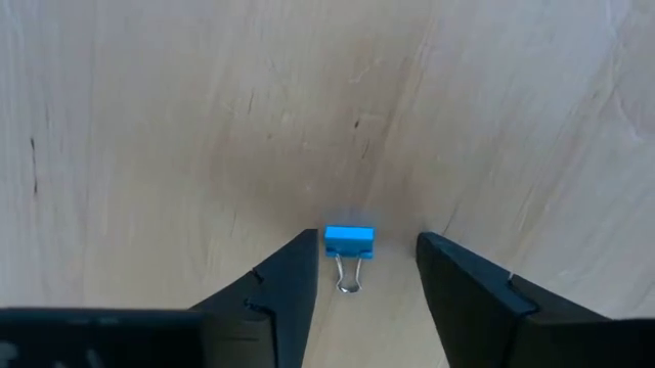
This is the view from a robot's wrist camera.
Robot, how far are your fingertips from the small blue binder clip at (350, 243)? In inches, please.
0.4 in
